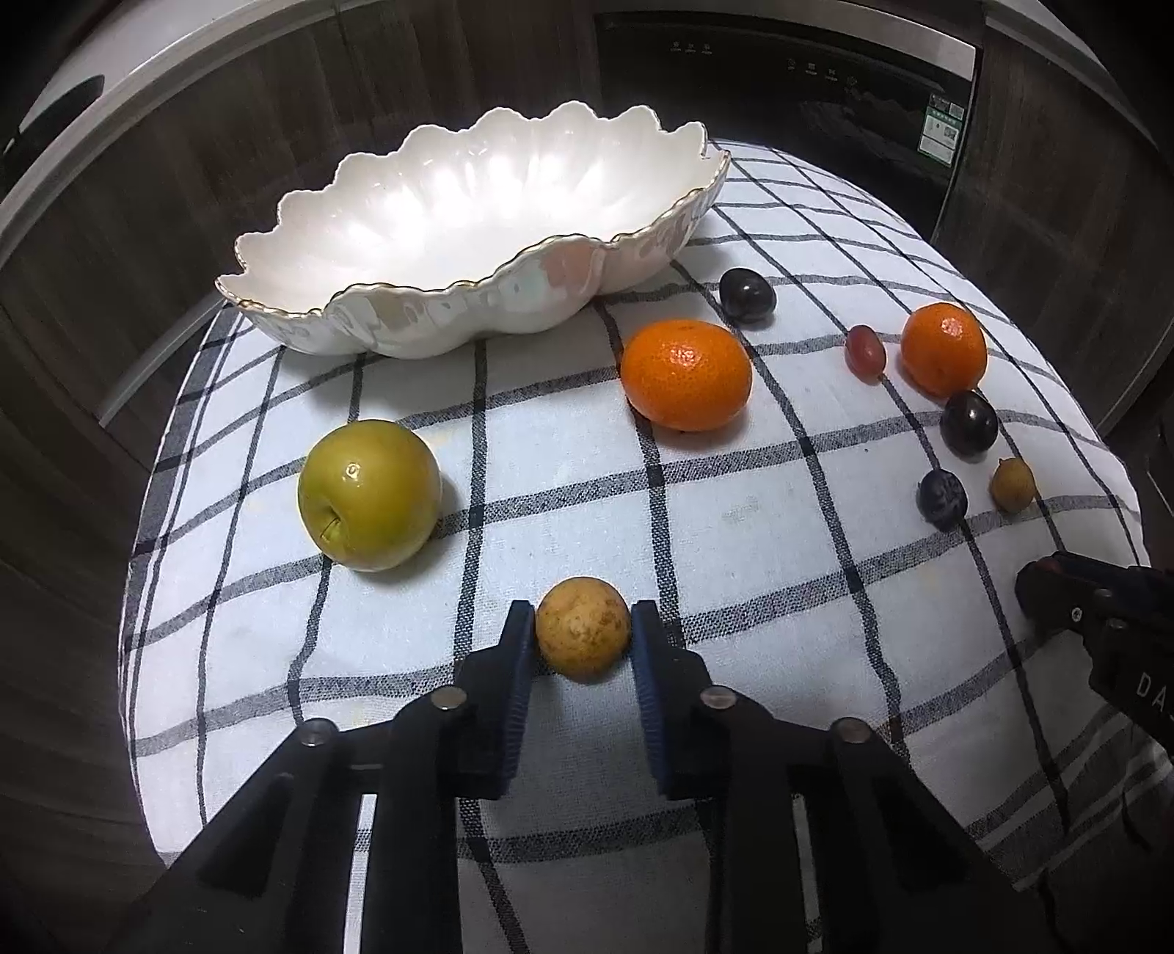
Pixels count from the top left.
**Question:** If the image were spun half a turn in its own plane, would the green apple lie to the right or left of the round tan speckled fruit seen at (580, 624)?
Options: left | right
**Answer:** right

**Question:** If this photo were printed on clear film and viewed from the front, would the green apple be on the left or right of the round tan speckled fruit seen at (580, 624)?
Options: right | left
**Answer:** left

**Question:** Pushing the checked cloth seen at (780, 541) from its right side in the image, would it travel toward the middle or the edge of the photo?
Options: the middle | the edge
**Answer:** the middle

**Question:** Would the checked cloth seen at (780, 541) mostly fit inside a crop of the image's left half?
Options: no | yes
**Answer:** no

